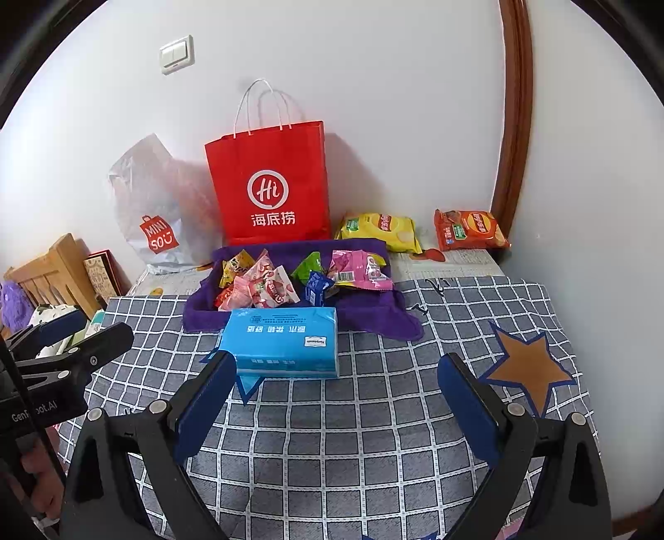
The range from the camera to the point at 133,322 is 15.8 inches.
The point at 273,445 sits 9.8 inches from the camera.
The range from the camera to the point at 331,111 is 18.2 inches.
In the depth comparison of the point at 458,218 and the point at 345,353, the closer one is the point at 345,353.
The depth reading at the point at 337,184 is 22.6 inches.
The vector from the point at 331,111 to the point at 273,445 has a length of 23.6 inches.
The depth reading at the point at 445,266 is 20.0 inches.
